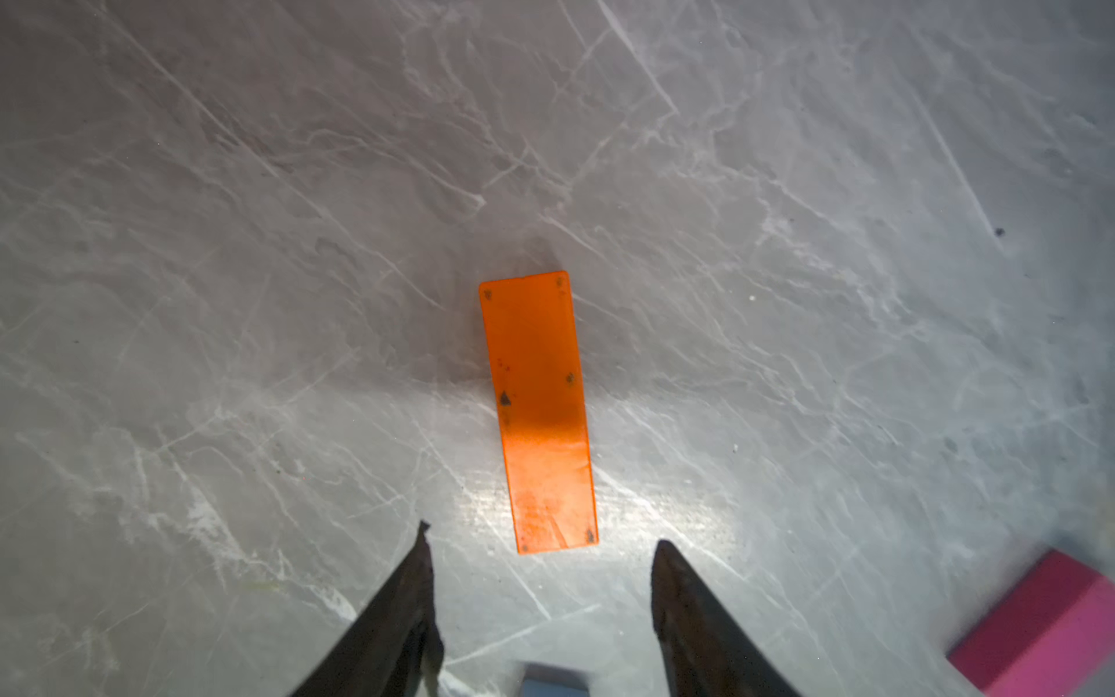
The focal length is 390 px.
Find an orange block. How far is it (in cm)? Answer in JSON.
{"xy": [528, 306], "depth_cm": 12.3}
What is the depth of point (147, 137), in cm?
12.7
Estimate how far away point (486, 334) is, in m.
0.125
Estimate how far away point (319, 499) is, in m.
0.147
